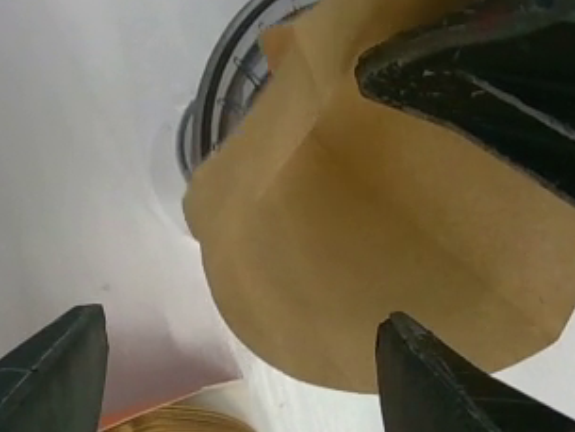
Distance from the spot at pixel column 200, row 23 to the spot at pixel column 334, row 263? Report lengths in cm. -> 23.6cm
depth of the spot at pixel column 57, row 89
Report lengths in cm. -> 37.8cm
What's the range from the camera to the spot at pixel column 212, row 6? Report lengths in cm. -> 39.9cm
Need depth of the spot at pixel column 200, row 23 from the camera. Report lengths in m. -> 0.398m
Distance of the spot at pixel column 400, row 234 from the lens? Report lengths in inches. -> 8.1in
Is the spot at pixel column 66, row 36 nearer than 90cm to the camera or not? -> yep
